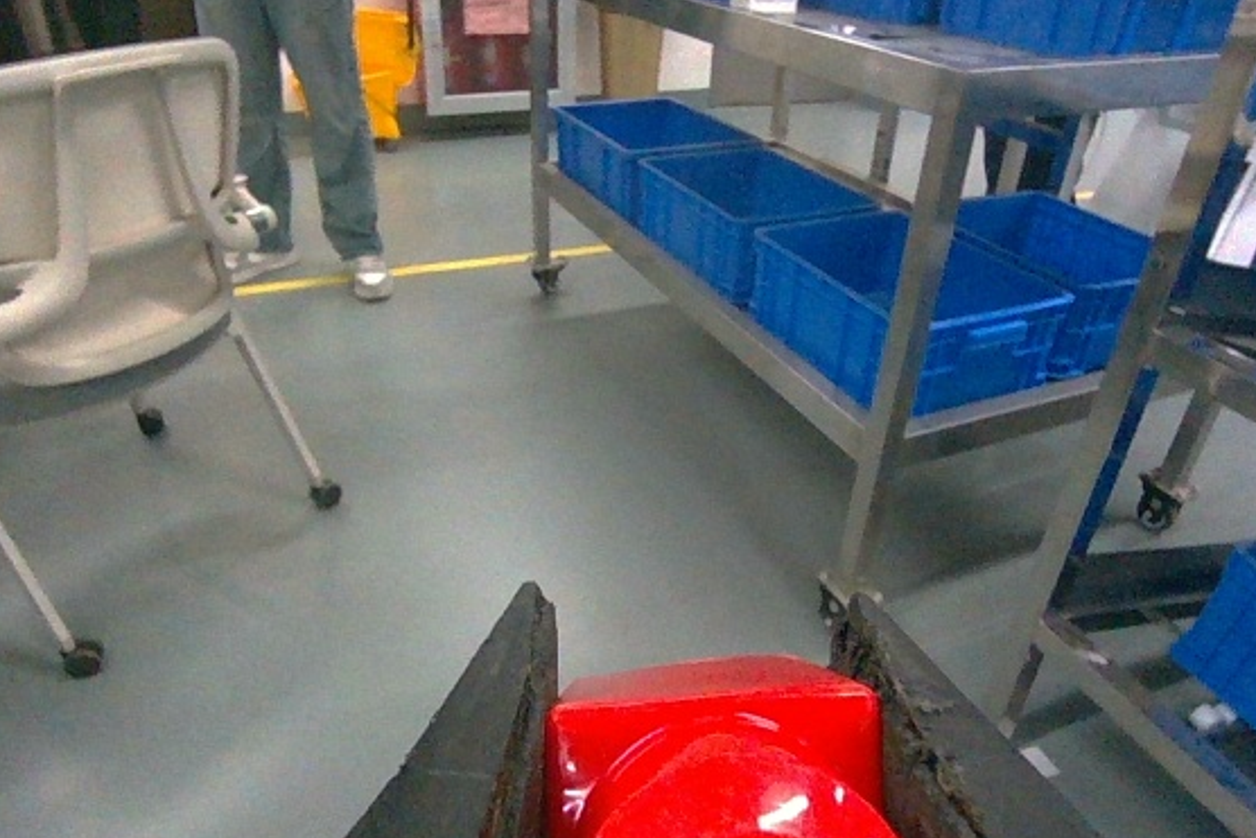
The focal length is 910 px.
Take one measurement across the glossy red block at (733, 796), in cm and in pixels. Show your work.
True span ~ 3.0 cm
Edges: (547, 796), (882, 796)
Span in the image = 882 - 547 = 335 px
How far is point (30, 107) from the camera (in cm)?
104.4
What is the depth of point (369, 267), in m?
2.562
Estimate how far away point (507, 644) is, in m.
0.085
